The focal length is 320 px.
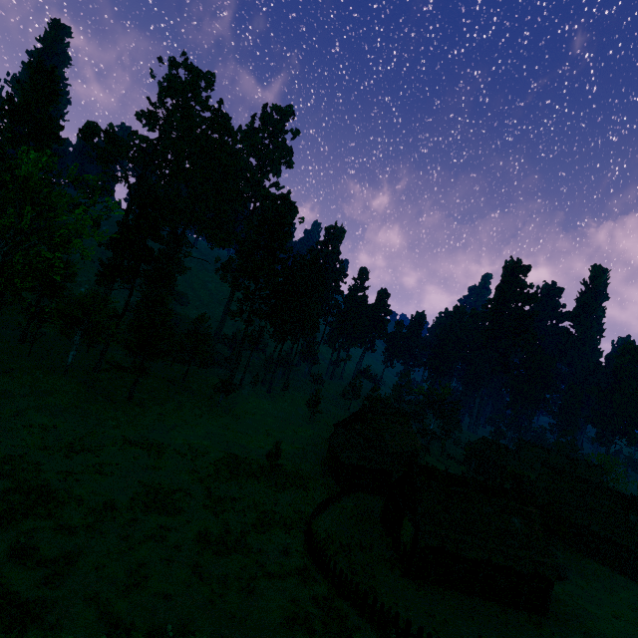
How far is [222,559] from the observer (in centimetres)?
2014

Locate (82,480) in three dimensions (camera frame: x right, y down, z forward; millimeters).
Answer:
(-17523, 11989, 23609)

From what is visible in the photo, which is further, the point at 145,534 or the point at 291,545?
the point at 291,545

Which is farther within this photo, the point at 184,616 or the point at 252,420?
the point at 252,420

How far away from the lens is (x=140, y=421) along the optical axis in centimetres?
3662

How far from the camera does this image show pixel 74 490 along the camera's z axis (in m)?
22.2

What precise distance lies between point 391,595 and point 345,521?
7.60 meters

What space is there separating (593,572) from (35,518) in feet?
170

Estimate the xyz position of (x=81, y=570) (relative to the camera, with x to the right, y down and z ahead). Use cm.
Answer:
(-1218, 1290, 1634)

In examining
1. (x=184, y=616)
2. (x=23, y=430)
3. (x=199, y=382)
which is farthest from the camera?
(x=199, y=382)

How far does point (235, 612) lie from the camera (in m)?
16.3

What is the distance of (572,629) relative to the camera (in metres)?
25.3

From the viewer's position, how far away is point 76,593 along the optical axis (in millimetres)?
15102

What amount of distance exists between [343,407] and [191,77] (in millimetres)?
74003

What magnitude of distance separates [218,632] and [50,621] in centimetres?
716

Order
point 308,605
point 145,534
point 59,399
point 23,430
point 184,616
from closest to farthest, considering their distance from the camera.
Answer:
point 184,616 → point 308,605 → point 145,534 → point 23,430 → point 59,399

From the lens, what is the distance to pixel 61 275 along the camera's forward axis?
142 ft

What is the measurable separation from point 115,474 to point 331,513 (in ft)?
62.8

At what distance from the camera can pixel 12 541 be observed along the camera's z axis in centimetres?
1664

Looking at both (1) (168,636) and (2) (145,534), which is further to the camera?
(2) (145,534)

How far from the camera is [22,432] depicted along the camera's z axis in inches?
1078

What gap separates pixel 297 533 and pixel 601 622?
2715 centimetres

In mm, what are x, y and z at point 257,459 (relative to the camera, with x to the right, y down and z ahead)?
(-7057, 16122, 36719)
